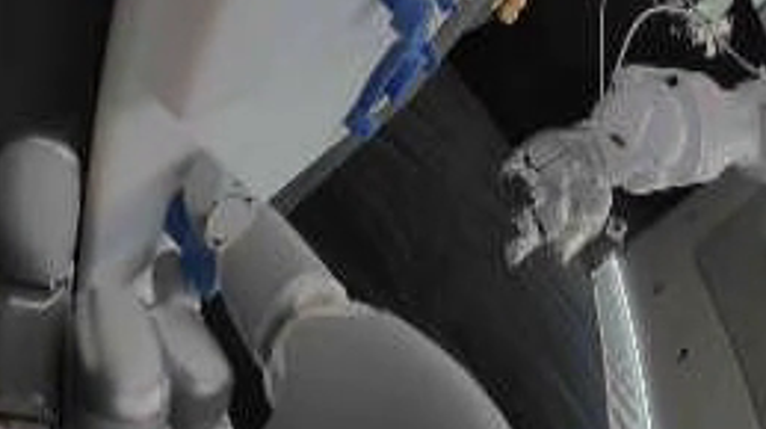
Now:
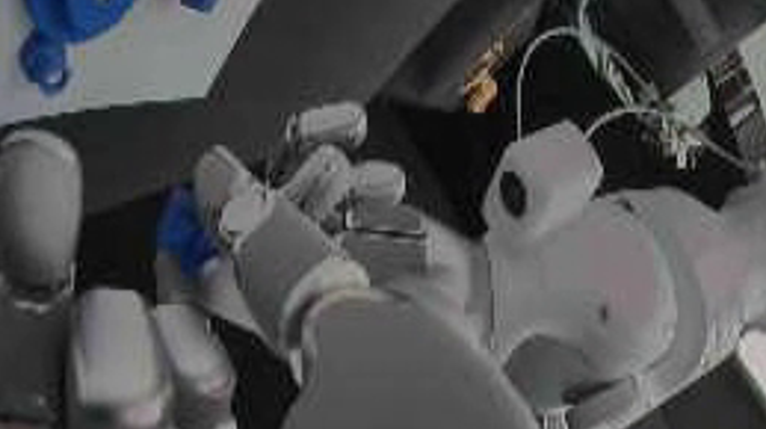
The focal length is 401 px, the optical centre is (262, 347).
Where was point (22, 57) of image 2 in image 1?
[349, 131]
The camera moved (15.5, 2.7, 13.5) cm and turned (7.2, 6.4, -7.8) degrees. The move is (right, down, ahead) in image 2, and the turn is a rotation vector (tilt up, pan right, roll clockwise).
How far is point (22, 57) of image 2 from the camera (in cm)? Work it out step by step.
Same point in image 1: (349, 131)
Lens distortion: too large to triangulate
Depth by eye ≈ 14.7 cm
